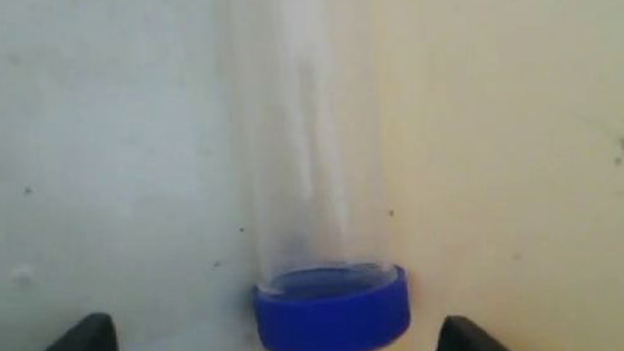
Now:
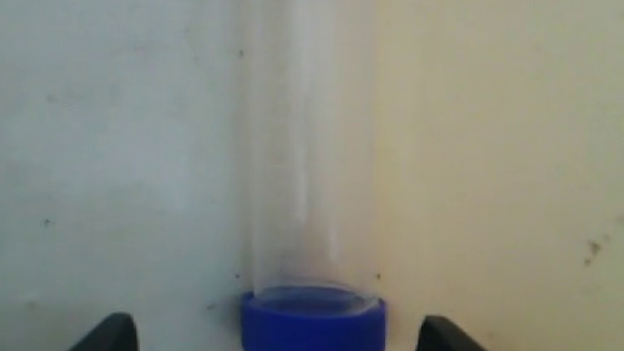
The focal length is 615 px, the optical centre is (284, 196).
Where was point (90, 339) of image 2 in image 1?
on the gripper
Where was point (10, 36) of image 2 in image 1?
out of view
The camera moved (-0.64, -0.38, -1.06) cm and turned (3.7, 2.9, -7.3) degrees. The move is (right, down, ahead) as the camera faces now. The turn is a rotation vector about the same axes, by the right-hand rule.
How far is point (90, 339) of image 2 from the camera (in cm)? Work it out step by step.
Match in image 1: it moves with the camera, so can't triangulate
Depth: about 10.2 cm
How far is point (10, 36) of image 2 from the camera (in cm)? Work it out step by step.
Match in image 1: out of view, so can't triangulate
Depth: about 12.0 cm
